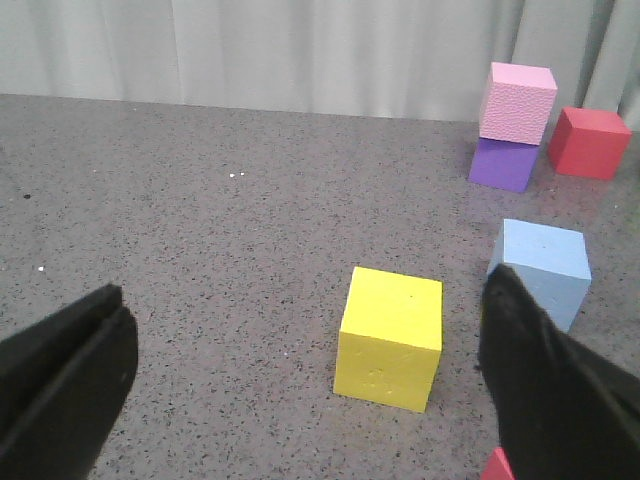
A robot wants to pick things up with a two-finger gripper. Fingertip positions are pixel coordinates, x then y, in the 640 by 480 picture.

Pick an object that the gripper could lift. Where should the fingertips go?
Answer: [[328, 325], [451, 349]]

